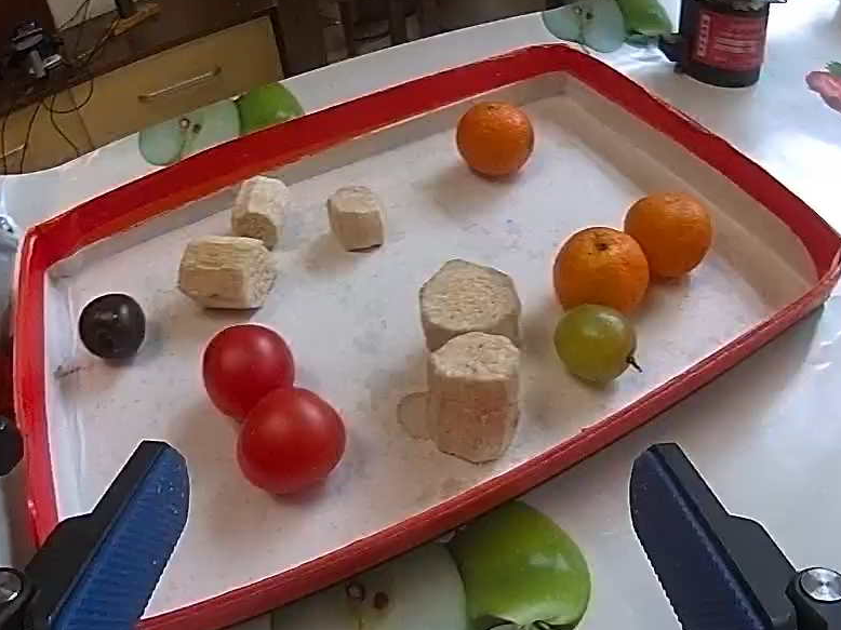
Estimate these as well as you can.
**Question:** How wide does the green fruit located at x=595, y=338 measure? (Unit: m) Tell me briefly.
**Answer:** Approximately 0.026 meters.

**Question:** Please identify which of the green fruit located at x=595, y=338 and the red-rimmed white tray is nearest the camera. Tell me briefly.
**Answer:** The green fruit is nearer the lens.

